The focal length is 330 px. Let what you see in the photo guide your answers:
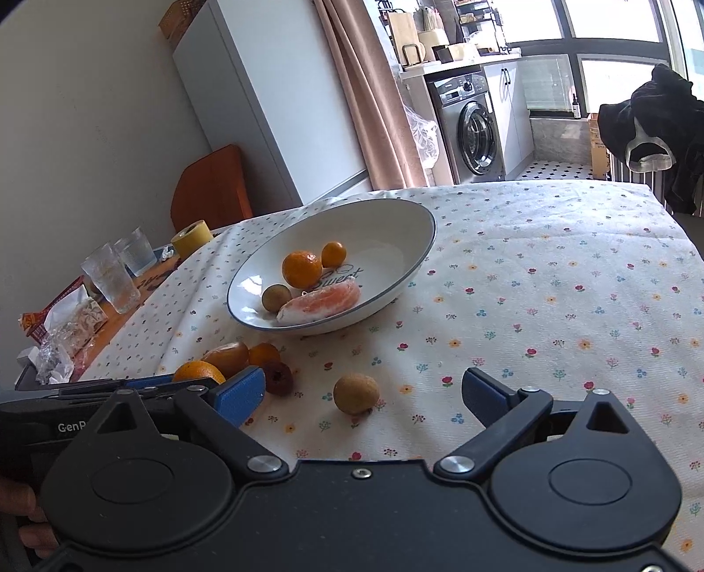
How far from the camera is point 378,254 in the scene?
13.01 inches

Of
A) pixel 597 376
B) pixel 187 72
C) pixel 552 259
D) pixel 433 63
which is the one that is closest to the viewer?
pixel 597 376

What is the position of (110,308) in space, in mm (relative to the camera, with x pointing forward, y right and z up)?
(553, -540, -38)

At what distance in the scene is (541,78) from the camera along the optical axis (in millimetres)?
1894

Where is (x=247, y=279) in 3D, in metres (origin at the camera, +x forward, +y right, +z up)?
(0.330, -0.119, 0.012)

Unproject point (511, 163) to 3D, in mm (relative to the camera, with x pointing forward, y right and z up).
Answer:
(1997, 1050, 888)

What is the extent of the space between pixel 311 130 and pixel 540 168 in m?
1.942

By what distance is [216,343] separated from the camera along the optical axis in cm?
31.2

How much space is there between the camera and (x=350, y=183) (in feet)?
3.877

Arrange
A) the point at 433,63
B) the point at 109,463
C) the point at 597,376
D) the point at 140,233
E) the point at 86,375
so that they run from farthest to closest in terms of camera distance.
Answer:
1. the point at 433,63
2. the point at 140,233
3. the point at 86,375
4. the point at 597,376
5. the point at 109,463

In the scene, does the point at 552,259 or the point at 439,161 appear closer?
the point at 552,259

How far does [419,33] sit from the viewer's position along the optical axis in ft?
5.092

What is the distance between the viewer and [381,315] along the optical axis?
0.265 metres

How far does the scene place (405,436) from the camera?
173 millimetres

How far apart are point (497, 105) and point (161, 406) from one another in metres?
2.263

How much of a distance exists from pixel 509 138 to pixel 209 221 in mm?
1937

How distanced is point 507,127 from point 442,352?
2230 mm

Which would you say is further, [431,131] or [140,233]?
[431,131]

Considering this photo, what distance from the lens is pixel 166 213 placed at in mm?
1216

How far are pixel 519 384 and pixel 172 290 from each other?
49.1 centimetres

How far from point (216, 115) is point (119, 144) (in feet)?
1.463

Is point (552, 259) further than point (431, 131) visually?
No

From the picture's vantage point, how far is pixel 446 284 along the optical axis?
269 millimetres
